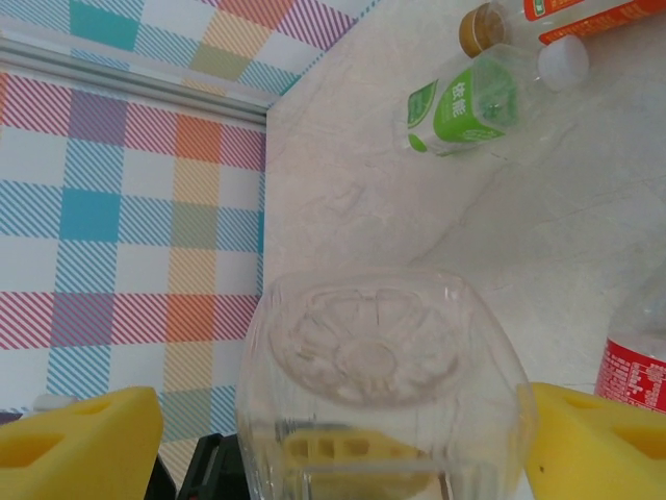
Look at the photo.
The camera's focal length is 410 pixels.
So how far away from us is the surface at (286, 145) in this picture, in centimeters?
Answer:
72.9
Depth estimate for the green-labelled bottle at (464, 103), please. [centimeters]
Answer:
31.7
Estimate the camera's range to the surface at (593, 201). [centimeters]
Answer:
28.4
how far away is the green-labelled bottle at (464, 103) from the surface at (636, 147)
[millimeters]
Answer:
118
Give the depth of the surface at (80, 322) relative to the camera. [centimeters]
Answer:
66.1
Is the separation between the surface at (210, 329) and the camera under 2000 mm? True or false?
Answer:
True
